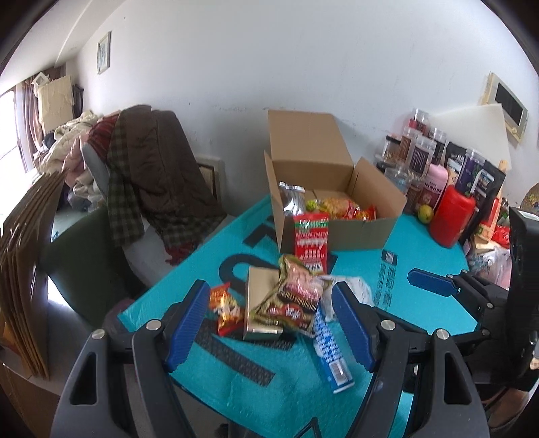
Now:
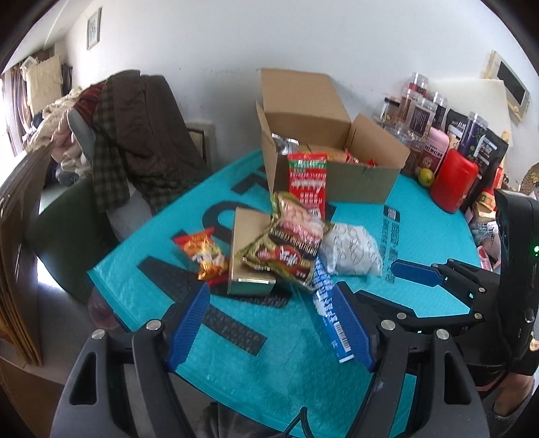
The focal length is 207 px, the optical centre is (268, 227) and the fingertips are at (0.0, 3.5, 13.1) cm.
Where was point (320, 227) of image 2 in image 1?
[320, 286]
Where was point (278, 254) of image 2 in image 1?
[284, 310]
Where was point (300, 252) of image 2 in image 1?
[303, 308]
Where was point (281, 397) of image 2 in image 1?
[285, 419]
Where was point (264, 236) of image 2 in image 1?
[273, 296]
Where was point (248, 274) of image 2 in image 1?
[261, 325]
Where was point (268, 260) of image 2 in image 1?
[276, 315]
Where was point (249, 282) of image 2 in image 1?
[261, 332]
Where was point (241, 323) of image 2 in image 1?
[253, 362]
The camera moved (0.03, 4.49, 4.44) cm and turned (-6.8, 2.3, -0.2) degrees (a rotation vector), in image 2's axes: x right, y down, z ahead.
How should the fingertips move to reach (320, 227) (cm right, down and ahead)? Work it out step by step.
In image 1: (320, 286)
Lens distortion: too large to triangulate
Depth by eye ~ 21.6 cm
Right of the camera = (x - centre x) * depth / focal length = (320 - 268) * 21.6 / 207 = 5.4 cm
Down from the camera = (y - centre y) * depth / focal length = (227 - 227) * 21.6 / 207 = 0.0 cm
From the fingertips = (right, down, depth) - fingertips = (5.4, 0.0, 21.6) - (0.0, 3.5, 13.1) = (5.4, -3.5, 8.5) cm
Between the fingers? no
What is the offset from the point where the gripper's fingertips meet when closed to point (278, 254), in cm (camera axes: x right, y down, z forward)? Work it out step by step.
In image 1: (284, 310)
Lens distortion: too large to triangulate
Depth by eye ~ 19.7 cm
Right of the camera = (x - centre x) * depth / focal length = (278 - 268) * 19.7 / 207 = 1.0 cm
Down from the camera = (y - centre y) * depth / focal length = (254 - 227) * 19.7 / 207 = 2.6 cm
From the fingertips = (right, down, depth) - fingertips = (1.0, 2.6, 19.7) - (0.0, 3.5, 13.1) = (1.0, -0.9, 6.6) cm
Between the fingers? no
